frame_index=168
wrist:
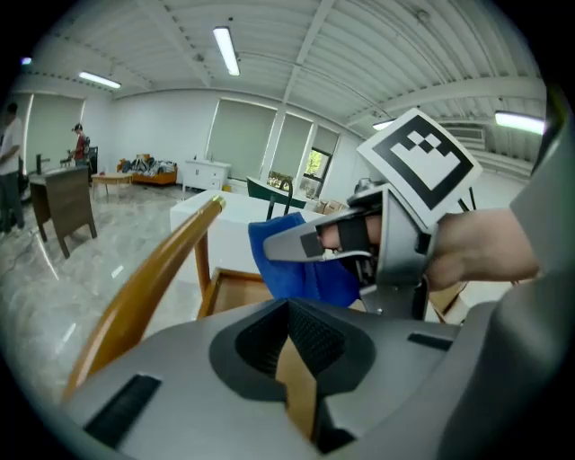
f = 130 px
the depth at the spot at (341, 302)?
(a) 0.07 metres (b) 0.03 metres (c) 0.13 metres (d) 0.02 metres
(c)

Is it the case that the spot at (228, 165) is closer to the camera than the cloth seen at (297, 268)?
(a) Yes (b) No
(b)

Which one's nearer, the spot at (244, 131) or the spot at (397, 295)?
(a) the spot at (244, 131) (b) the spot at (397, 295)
(b)

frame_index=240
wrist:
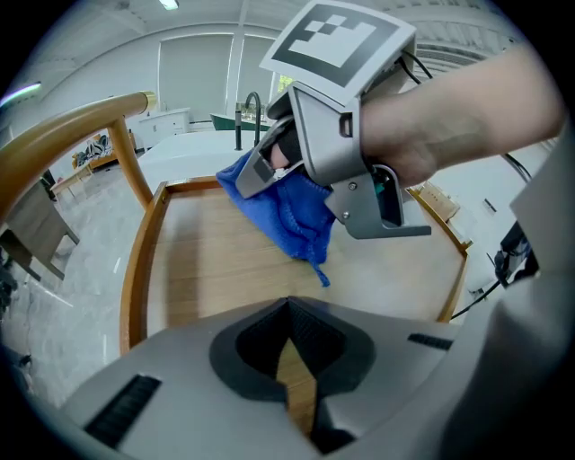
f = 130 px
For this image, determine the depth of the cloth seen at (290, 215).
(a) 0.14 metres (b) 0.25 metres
(a)

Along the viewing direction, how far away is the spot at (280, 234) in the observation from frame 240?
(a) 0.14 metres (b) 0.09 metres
(a)

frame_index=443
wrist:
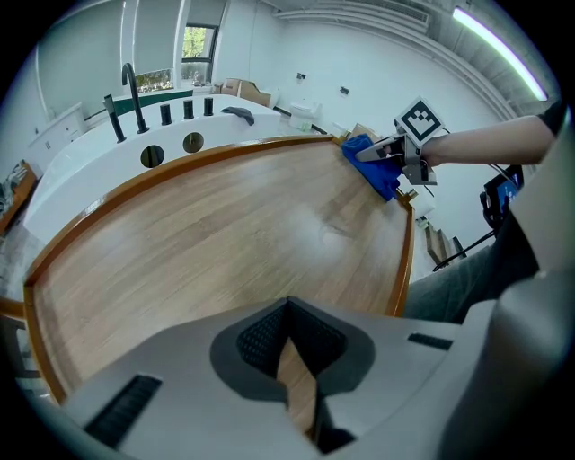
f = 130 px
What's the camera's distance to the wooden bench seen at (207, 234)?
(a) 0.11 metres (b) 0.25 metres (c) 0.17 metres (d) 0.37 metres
(a)

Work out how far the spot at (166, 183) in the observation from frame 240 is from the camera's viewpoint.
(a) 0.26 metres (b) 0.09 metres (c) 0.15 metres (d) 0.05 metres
(c)

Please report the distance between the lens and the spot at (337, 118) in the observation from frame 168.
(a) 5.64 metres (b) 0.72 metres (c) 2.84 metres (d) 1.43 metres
(c)

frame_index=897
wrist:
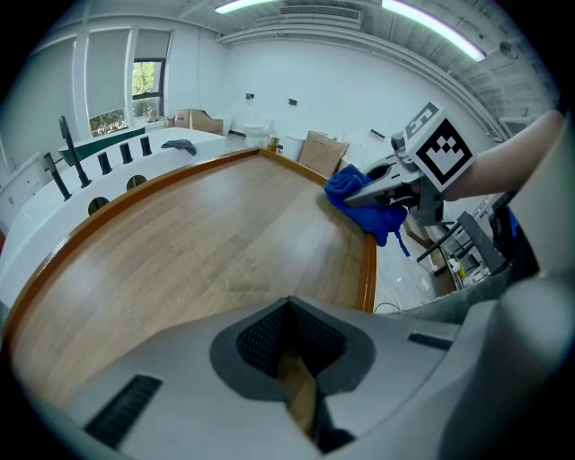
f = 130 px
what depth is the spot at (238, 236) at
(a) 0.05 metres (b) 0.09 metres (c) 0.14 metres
(c)

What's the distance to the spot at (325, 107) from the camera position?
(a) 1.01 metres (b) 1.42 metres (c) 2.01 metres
(c)

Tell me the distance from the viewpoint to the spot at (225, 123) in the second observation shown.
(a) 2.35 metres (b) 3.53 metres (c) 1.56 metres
(c)

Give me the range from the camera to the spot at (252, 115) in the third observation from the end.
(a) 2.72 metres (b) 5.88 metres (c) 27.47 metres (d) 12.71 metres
(a)

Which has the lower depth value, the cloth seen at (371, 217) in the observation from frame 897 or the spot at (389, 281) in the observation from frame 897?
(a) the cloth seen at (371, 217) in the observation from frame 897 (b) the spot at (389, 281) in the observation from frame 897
(a)

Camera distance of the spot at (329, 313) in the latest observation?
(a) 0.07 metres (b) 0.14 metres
(a)

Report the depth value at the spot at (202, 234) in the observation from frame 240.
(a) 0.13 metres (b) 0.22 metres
(a)

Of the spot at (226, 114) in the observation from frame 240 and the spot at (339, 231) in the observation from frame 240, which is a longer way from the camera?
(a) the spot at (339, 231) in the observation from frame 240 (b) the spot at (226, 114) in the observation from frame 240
(b)

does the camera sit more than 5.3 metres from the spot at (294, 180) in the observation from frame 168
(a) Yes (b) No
(b)

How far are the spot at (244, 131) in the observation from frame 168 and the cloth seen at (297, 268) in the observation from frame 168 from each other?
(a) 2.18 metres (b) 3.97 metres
(b)

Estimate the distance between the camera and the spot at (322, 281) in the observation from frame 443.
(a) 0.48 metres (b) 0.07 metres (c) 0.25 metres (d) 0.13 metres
(d)

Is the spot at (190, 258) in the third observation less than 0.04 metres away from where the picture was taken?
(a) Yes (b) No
(b)

